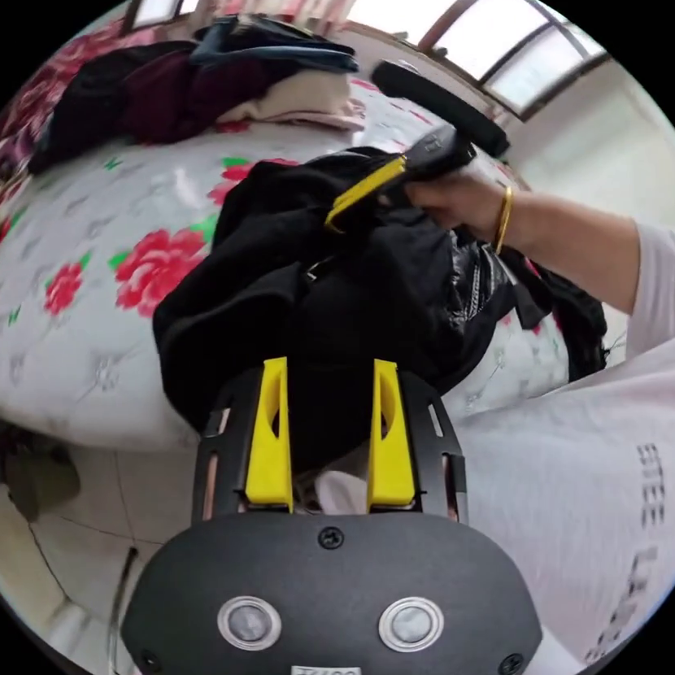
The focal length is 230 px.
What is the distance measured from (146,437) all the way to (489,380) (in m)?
0.529

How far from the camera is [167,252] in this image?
24.2 cm

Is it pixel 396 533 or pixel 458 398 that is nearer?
pixel 396 533

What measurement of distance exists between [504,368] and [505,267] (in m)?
0.340

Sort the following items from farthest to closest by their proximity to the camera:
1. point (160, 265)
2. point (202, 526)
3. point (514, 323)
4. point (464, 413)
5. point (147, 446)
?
point (514, 323), point (464, 413), point (160, 265), point (147, 446), point (202, 526)

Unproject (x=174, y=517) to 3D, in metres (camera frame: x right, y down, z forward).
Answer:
(-0.175, 0.185, 0.153)

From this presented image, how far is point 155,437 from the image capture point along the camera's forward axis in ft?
0.582

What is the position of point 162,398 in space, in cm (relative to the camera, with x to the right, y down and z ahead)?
(-18.7, 6.0, 19.5)

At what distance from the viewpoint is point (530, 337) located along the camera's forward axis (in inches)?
19.02

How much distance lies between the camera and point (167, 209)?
259mm

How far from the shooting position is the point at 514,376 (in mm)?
408

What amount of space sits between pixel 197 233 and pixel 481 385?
1.692ft

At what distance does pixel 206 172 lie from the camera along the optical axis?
0.992 feet

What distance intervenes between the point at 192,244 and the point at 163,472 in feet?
0.910

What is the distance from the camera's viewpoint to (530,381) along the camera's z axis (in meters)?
0.432

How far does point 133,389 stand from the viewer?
18.4 centimetres

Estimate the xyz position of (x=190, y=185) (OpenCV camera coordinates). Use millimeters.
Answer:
(-237, -255, 284)

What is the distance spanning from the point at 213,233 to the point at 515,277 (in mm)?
748

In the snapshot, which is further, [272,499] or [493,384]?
[493,384]

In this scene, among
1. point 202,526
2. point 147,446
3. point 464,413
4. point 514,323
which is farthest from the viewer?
point 514,323

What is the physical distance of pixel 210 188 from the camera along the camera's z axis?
0.965 ft

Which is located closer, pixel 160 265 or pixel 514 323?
pixel 160 265

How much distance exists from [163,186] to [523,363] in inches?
31.76
